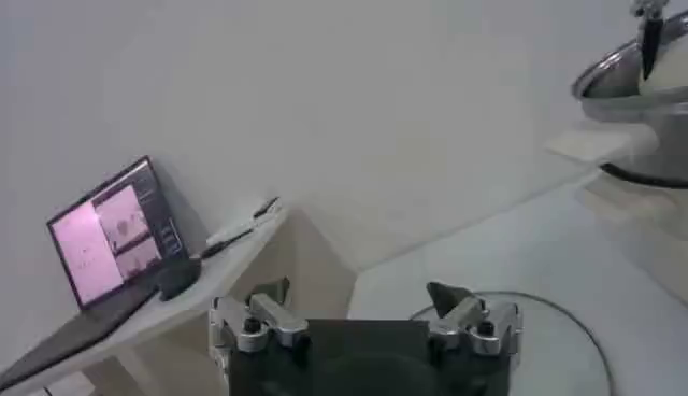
**Which would the camera see as farther away: point (509,203) or point (579,217)?**
point (509,203)

**Between point (410,47) and the laptop at (113,232), which is further from where the shot was taken?**
the laptop at (113,232)

**What's the distance from my viewpoint to point (100,125)?**
81.8 centimetres

**Estimate depth: point (103,68).**
76.8 centimetres

**I'd like to know how much farther point (98,246) is than point (590,114) from where the camera is.**
56.8 centimetres

**What's the as-the-crow-flies distance from the laptop at (113,232) to point (509,203)?**
89.6 centimetres

**What's the spatial distance between point (590,114) and point (410,47)?**
37.7 centimetres

**From point (579,217), how far is point (100,125)?**
98.5 centimetres

